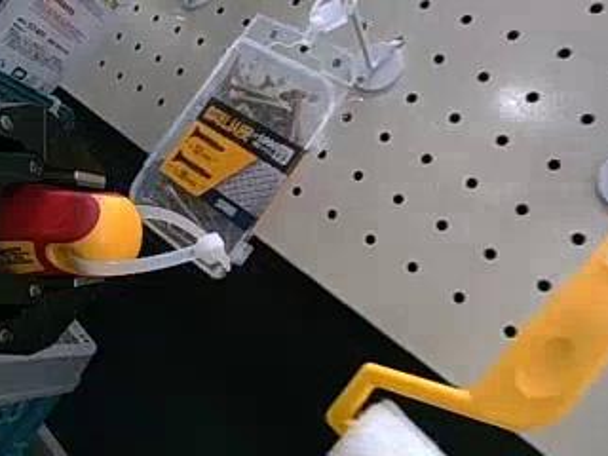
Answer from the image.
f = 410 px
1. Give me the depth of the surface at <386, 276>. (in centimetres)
24.6 cm
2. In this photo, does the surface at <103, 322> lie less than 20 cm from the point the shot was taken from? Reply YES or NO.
NO
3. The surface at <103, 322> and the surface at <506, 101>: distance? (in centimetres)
32.6 cm
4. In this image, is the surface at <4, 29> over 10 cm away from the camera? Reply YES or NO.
YES
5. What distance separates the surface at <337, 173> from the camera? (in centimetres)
26.6 cm
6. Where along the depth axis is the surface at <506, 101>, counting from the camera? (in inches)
9.6 in
